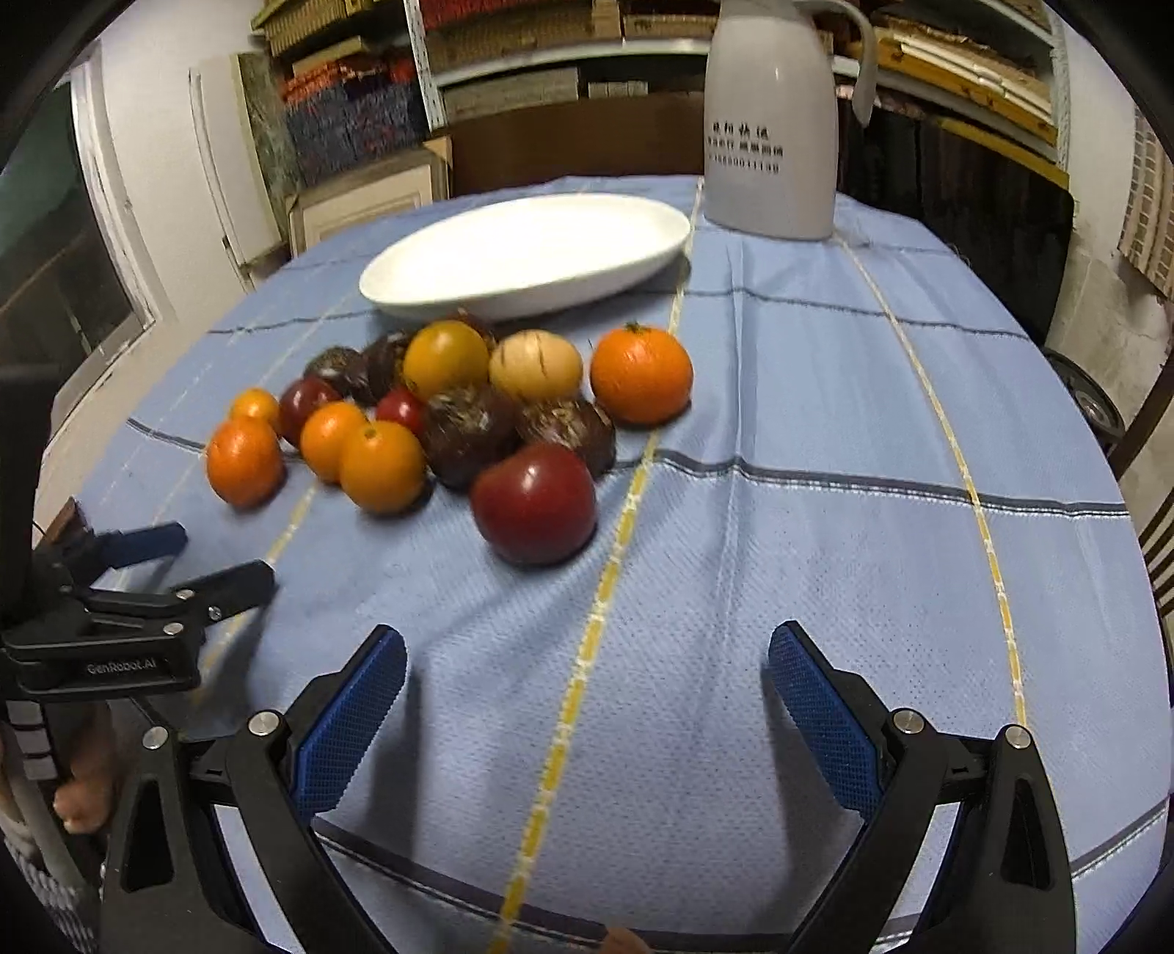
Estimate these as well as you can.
**In a y-up frame laid over the photo, is the y component of the offset vector from the white thermos jug toward the glossy dark red fruit at (532, 501) negative or positive?**
Negative

**If the photo were cut along a vertical line running between the white thermos jug and the glossy dark red fruit at (532, 501), which piece would hold the white thermos jug, the right or left one?**
Right

**If the image's left-right axis were kept as is, which side of the white thermos jug would the glossy dark red fruit at (532, 501) be on: right or left?**
Left

**To touch the glossy dark red fruit at (532, 501), would the camera have to travel farther than the white thermos jug is from it?**
No

**Comparing closeness to the camera, which of these claims is accurate: the white thermos jug is nearer or the glossy dark red fruit at (532, 501) is nearer?**
The glossy dark red fruit is nearer

**If the picture loses rows of pixels from its top, does the white thermos jug outlast the glossy dark red fruit at (532, 501)?**
No

